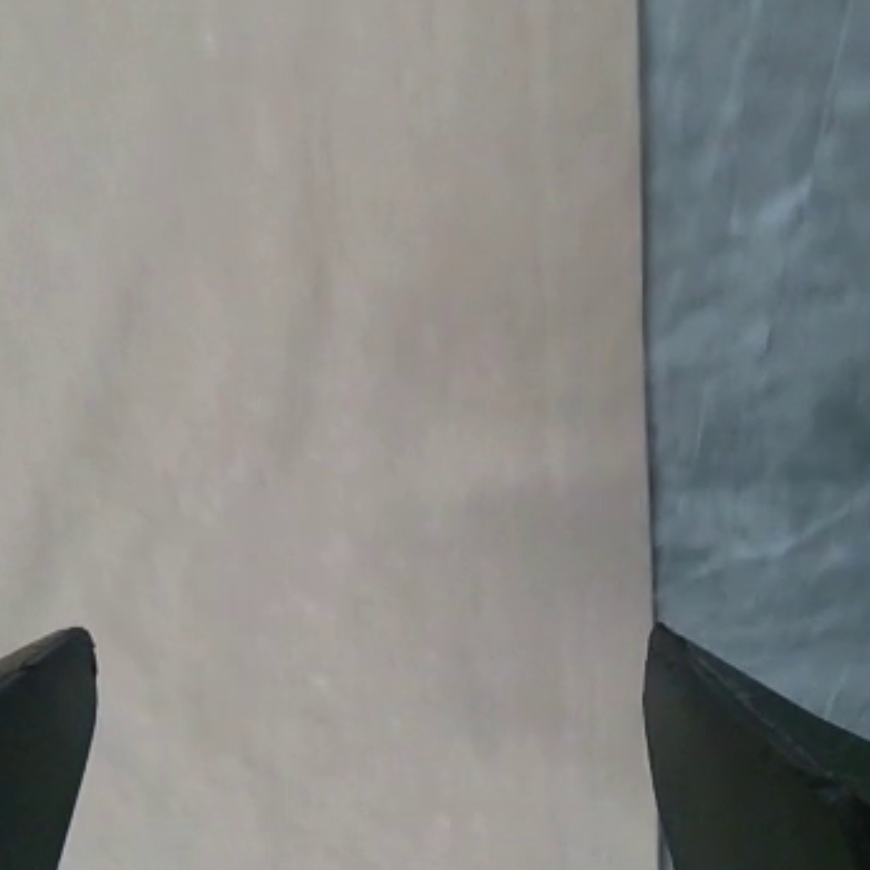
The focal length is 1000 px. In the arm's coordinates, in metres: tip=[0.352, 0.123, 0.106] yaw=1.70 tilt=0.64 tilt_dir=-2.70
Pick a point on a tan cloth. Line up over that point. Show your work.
Tan cloth: pixel (163, 287)
Where the gripper would land: (470, 509)
Gap right in the picture: about -0.075 m
Gap up in the picture: about 0.052 m
Picture right, in the arm's axes = (cos(yaw), sin(yaw)) = (cos(1.70), sin(1.70)) = (-0.129, 0.992)
Picture up, in the arm's axes = (-sin(yaw), cos(yaw)) = (-0.992, -0.129)
Move = gap right * picture right + gap up * picture up = -0.075 * (-0.129, 0.992) + 0.052 * (-0.992, -0.129) = (-0.042, -0.081) m
Goal = tip + move = (0.352, 0.123) + (-0.042, -0.081) = (0.310, 0.042) m
Distance to move = sqrt((-0.042)^2 + (-0.081)^2) = 0.091 m
Already lined up (within 0.02 m)? 0.091 >= 0.02, so no
